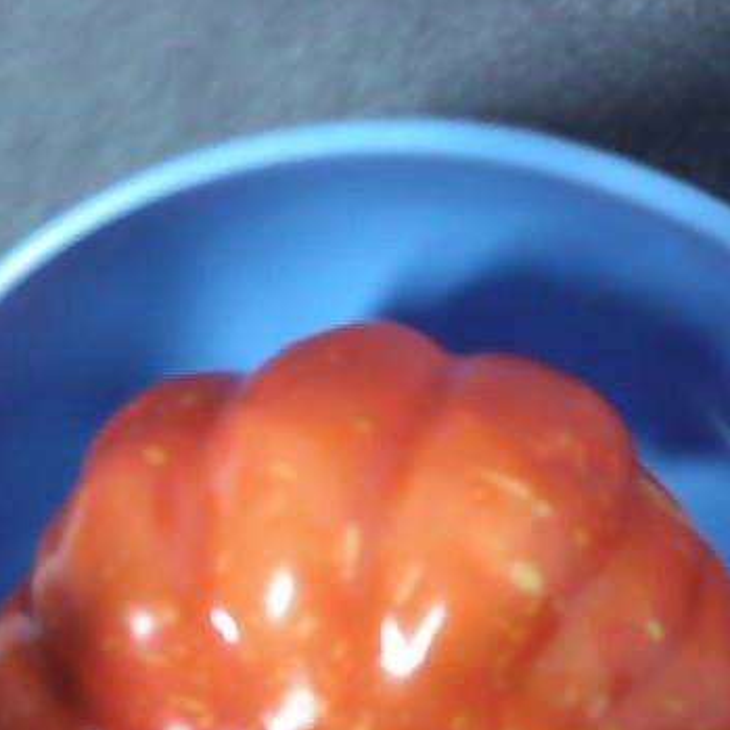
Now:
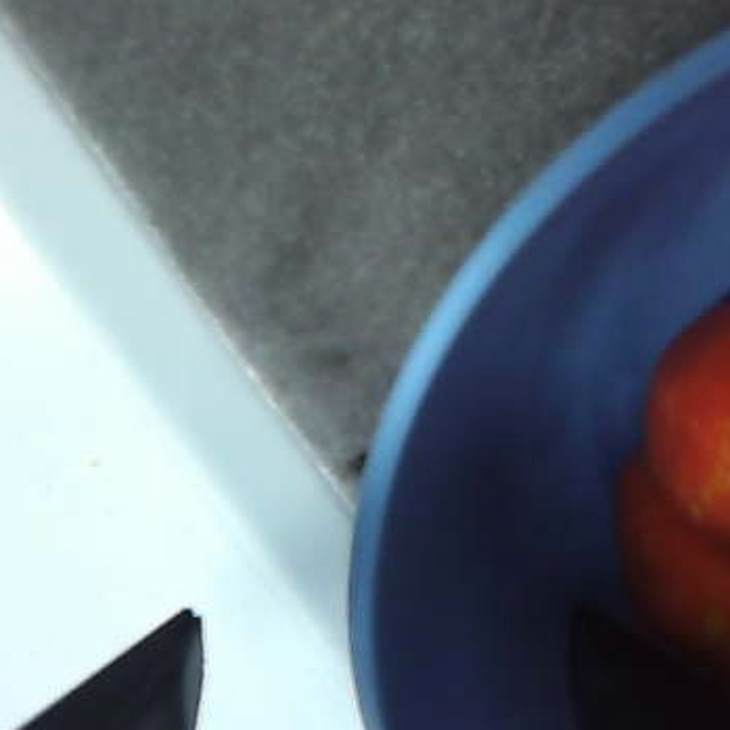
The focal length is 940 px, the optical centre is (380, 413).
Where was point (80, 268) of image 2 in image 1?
out of view
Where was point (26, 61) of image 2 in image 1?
out of view
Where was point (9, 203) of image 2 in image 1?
out of view
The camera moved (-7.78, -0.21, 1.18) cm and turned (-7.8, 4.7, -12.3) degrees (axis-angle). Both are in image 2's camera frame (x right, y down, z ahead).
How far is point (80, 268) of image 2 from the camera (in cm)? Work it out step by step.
Same point in image 1: out of view, so can't triangulate
Estimated depth ≈ 15.2 cm
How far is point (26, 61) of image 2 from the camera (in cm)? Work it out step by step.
Same point in image 1: out of view, so can't triangulate
Estimated depth ≈ 14.3 cm
